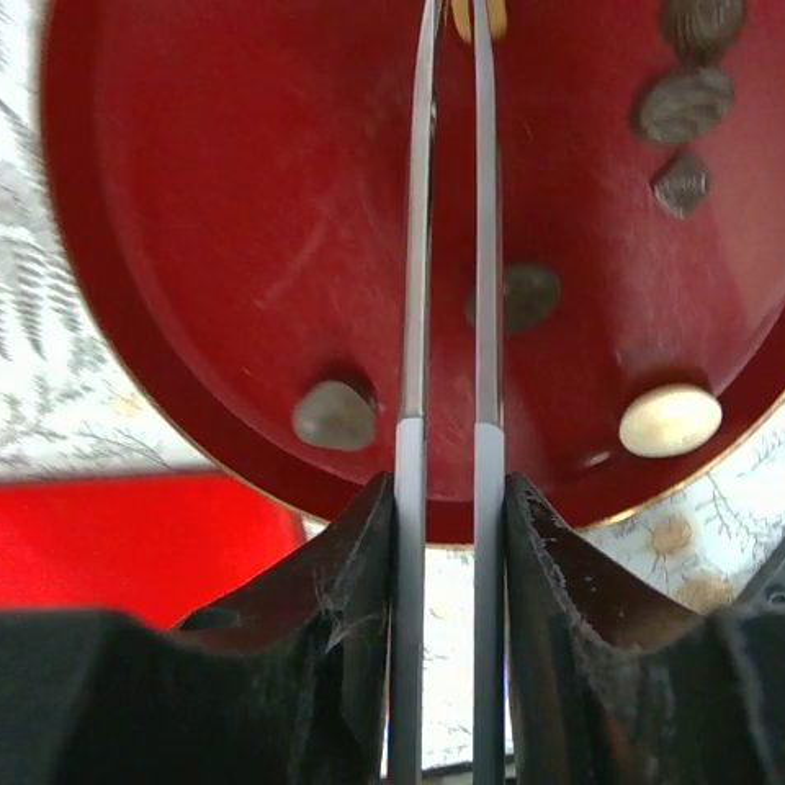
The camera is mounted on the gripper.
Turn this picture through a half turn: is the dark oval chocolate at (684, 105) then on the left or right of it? Left.
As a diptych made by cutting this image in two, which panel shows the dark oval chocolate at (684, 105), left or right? Right.
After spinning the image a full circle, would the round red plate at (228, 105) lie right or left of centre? Left.
